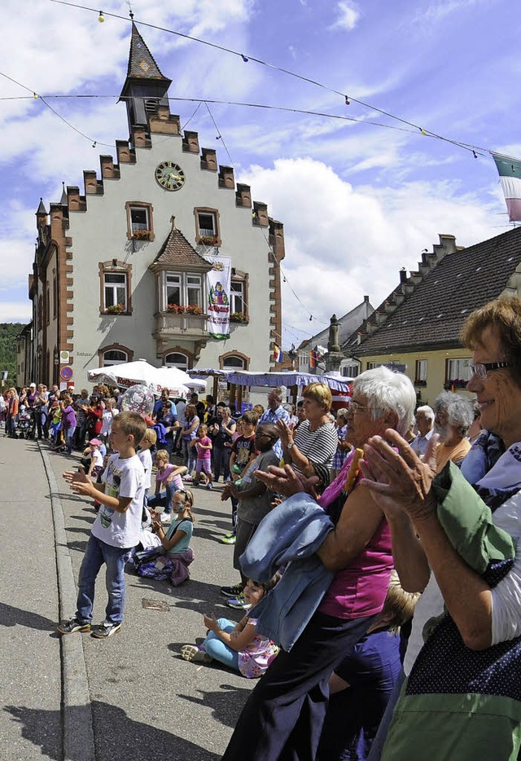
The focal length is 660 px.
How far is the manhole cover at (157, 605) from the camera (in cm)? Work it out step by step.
Edges: (141, 603), (169, 607)
Physical span: about 25.9 cm
Apparent span = sqrt((169 - 141)^2 + (607 - 603)^2) = 28 px
Distance from the camera = focal length * physical span / apparent span = 660 * 25.9 / 28 = 610.5 cm
